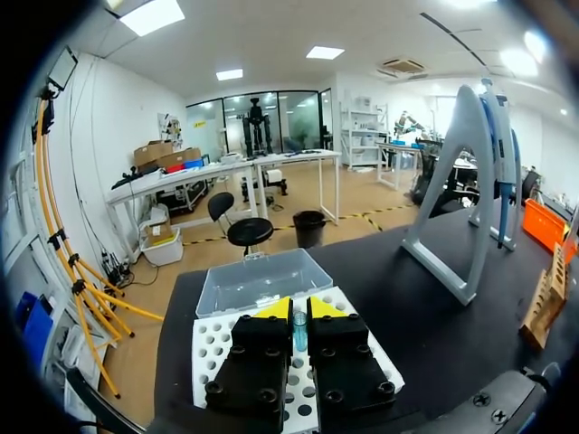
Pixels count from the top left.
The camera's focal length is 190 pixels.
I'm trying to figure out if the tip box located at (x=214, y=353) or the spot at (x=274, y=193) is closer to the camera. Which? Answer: The tip box located at (x=214, y=353) is in front.
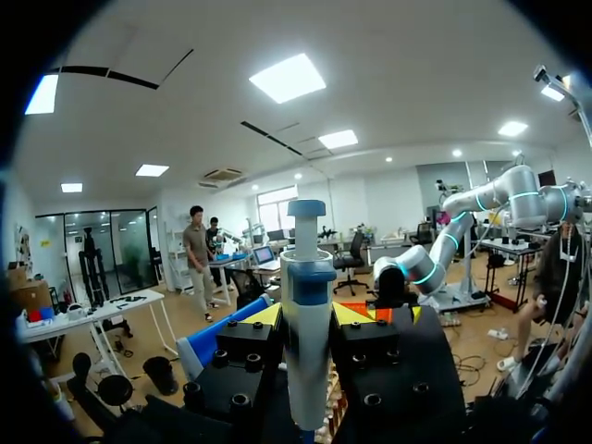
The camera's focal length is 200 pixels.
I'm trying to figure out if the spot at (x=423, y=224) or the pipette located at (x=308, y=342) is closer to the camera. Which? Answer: The pipette located at (x=308, y=342) is in front.
